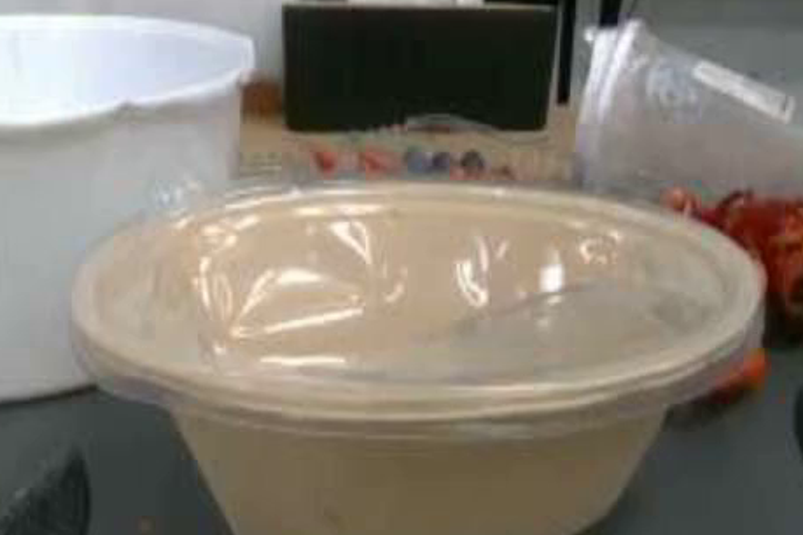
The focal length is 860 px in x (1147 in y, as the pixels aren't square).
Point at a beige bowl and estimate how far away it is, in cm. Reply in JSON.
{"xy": [403, 390], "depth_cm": 19.5}
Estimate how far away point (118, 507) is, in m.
0.286
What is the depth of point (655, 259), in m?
0.284
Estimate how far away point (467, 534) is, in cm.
23.7
